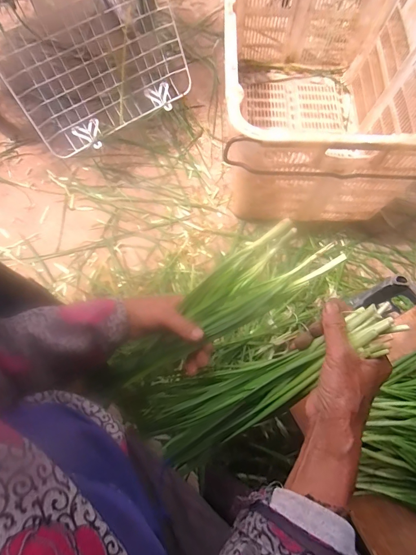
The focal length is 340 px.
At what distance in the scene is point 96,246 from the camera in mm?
928

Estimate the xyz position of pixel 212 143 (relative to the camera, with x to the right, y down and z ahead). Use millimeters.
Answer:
(13, -426, 1076)

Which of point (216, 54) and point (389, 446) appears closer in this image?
point (389, 446)

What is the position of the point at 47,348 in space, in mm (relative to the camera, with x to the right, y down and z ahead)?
(-194, 85, 404)

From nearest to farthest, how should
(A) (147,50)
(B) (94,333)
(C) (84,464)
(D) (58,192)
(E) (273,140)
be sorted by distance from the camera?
1. (C) (84,464)
2. (B) (94,333)
3. (E) (273,140)
4. (A) (147,50)
5. (D) (58,192)

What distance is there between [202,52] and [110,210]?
719 millimetres

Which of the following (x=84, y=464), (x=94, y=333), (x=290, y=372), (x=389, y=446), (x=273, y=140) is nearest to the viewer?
(x=84, y=464)

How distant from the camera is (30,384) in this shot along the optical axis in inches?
15.45

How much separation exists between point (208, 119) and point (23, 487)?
1119 mm

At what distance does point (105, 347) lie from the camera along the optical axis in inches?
17.41

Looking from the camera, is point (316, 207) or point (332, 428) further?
point (316, 207)

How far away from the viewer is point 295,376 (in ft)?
1.192

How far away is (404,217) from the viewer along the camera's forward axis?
39.00 inches

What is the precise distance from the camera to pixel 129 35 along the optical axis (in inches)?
33.29

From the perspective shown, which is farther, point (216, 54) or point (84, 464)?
point (216, 54)

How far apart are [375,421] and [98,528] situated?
409 millimetres

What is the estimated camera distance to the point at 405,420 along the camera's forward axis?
0.484 m

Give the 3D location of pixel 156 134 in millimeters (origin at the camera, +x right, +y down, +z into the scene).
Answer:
(-162, -454, 1068)

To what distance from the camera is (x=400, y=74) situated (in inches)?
34.90

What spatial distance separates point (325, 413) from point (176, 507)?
0.607 feet

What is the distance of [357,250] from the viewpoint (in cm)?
95.4

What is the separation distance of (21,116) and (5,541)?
4.010 feet

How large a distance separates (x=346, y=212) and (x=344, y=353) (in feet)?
2.264
